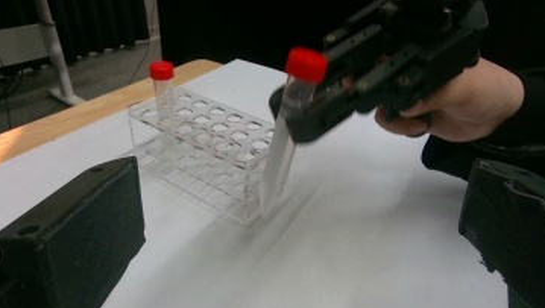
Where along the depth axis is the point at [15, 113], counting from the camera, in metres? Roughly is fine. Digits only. 1.59
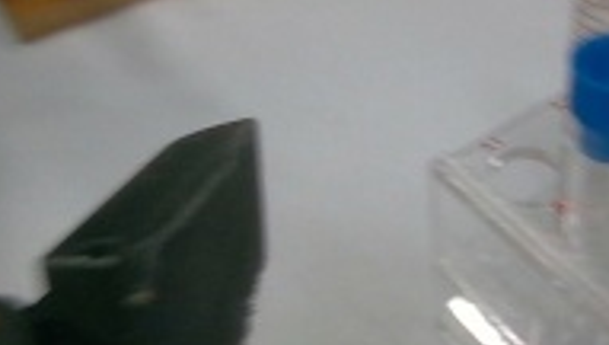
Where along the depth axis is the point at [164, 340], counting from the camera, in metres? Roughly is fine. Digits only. 0.07
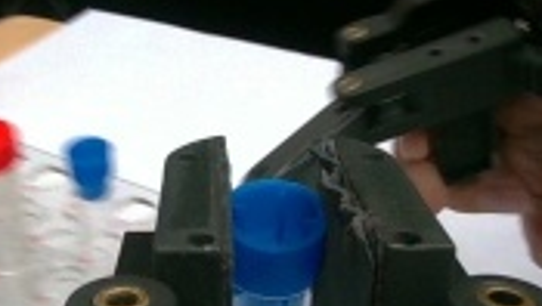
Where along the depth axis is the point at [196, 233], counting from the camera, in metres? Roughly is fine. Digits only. 0.07
